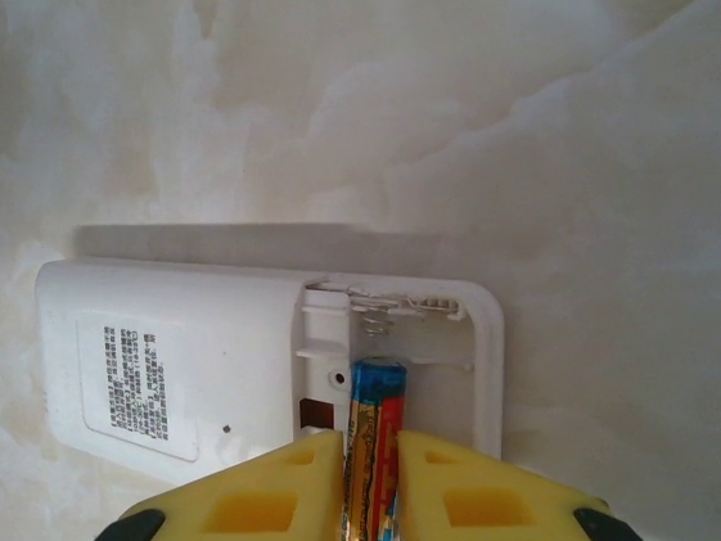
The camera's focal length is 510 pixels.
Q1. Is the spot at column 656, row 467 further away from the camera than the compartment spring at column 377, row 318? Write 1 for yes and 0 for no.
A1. 0

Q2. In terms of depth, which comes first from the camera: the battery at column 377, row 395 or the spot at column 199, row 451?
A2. the battery at column 377, row 395

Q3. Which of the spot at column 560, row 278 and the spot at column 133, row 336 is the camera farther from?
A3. the spot at column 133, row 336

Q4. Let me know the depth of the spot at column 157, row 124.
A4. 13.3 cm

